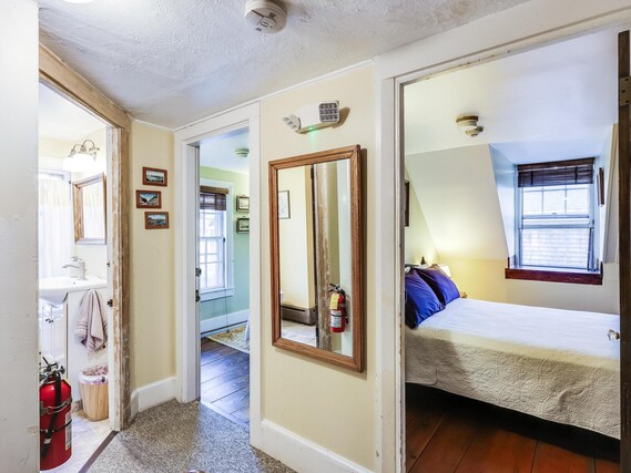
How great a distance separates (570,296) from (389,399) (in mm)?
3564

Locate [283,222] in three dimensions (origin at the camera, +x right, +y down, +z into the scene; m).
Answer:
(-0.19, -0.09, 1.94)

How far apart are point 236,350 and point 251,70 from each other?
10.2ft

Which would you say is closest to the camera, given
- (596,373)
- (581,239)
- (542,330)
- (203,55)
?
(203,55)

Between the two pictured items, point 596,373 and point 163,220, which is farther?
point 163,220

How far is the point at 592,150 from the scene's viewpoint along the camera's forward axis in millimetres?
3571

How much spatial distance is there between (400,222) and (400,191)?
145 millimetres

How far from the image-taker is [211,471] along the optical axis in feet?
6.14

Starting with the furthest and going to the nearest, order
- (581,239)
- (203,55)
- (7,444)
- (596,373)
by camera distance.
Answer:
(581,239)
(596,373)
(203,55)
(7,444)

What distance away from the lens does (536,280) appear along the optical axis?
4.05m

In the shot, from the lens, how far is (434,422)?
239 cm

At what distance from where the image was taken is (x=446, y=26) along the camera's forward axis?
1296 mm

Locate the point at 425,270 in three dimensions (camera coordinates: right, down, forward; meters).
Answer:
(1.15, 0.36, 3.38)

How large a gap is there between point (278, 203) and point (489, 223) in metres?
3.12

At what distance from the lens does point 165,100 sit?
204 centimetres

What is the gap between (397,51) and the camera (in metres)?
1.45

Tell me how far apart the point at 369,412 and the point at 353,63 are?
1738 mm

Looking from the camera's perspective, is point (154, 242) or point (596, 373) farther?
point (154, 242)

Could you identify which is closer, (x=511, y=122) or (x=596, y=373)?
(x=596, y=373)

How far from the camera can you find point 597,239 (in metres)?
3.85

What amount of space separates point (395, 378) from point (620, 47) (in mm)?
1523

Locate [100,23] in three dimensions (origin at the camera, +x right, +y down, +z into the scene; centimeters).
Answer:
(-83, -83, 126)

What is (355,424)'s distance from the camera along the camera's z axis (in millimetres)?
1661
